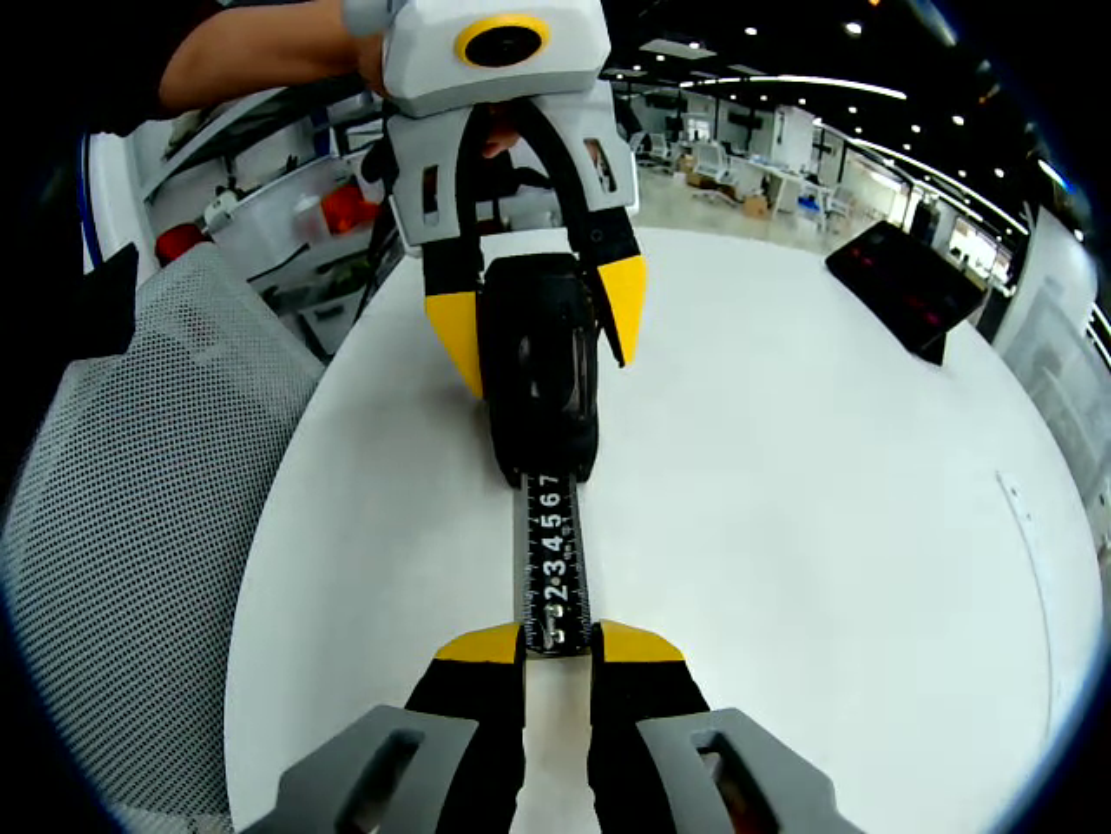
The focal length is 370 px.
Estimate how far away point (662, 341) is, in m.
0.24
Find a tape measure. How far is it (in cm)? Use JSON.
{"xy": [558, 600], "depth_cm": 12.1}
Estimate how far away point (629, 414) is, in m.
0.20
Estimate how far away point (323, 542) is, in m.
0.15
